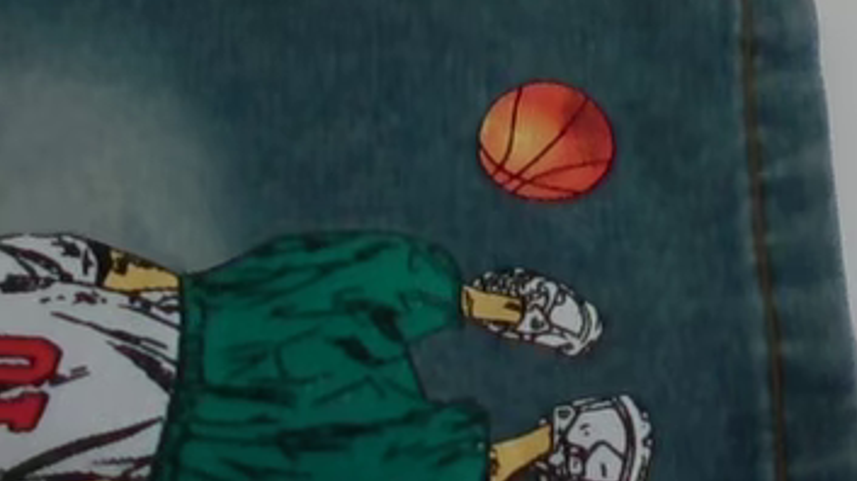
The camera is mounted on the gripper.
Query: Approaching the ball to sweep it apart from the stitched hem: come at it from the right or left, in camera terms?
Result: right
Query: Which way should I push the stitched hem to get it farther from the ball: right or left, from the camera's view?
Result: right
